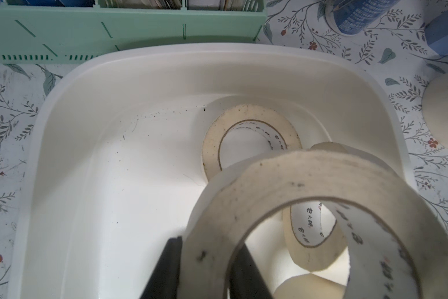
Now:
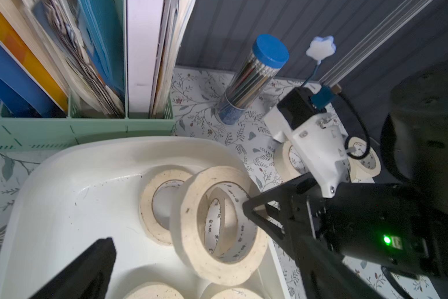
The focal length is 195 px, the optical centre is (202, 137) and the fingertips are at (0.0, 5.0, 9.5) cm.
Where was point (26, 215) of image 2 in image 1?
[52, 152]
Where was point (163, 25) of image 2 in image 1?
out of view
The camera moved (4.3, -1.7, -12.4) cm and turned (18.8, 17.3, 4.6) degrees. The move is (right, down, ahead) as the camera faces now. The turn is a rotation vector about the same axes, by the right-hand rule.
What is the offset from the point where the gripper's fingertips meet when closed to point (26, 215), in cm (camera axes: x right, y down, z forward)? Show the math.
In image 1: (52, 152)
Lens distortion: small
Corrected for the turn = (52, 152) rotated by (-18.8, -17.3, -4.6) degrees = (-101, 265)
Parallax in x = -101 - 26 = -127 px
Pixels from centre = -101 - 202 = -303 px
Depth = (focal length × move right - pixels from centre × move ahead) / parallax = (195 × 4.3 - (-303) × (-12.4)) / (-127) = (838.5 - 3757.2) / (-127) = -2918.7 / (-127) = 23.0 cm
Right of the camera ≈ -20.9 cm
Down from the camera ≈ 8.7 cm
From the fingertips = (right, down, depth) - fingertips = (-20.9, 8.7, 23.0) - (0.0, 5.0, 9.5) = (-20.9, 3.7, 13.5) cm
Is that point where the fingertips would close? no
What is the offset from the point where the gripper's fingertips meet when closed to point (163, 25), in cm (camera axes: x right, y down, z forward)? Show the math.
In image 1: out of view, so can't triangulate
Depth by eye ≈ 25.0 cm
Right of the camera ≈ -5.1 cm
Down from the camera ≈ -13.4 cm
From the fingertips = (right, down, depth) - fingertips = (-5.1, -13.4, 25.0) - (0.0, 5.0, 9.5) = (-5.1, -18.4, 15.5) cm
Is that point where the fingertips would close? no
